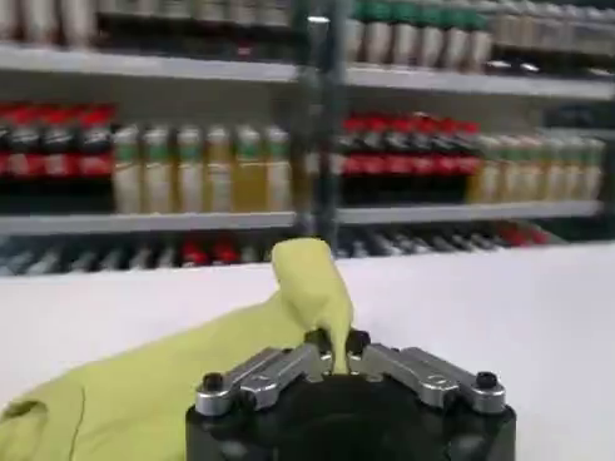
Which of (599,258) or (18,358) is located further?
(599,258)

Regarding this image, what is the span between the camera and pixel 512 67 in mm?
1188

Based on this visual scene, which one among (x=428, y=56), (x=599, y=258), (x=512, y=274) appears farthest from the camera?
(x=428, y=56)

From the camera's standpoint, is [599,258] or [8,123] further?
[8,123]

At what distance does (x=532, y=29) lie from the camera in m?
1.141

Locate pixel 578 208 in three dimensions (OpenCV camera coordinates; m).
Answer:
(0.842, -0.068, 1.269)

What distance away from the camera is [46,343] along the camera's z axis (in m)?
0.363

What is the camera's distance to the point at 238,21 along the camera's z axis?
98.3cm

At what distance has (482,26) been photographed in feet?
3.658

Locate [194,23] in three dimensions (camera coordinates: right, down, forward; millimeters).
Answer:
(-262, -481, 965)

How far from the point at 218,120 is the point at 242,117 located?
0.075 metres

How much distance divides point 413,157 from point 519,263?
0.599m

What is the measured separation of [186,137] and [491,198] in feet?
2.883

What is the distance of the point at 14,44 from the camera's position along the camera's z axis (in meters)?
0.905

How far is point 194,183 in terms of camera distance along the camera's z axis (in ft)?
3.350

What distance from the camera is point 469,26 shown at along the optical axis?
111.2 cm

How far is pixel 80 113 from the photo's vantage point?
0.999m

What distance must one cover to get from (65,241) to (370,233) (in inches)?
35.19

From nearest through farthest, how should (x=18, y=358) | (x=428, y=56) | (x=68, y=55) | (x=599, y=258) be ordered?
(x=18, y=358) → (x=599, y=258) → (x=68, y=55) → (x=428, y=56)

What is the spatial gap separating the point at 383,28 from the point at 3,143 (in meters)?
0.935

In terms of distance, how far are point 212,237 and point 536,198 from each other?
98.3cm

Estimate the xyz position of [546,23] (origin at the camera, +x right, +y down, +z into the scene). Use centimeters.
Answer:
(66.8, -57.8, 114.5)
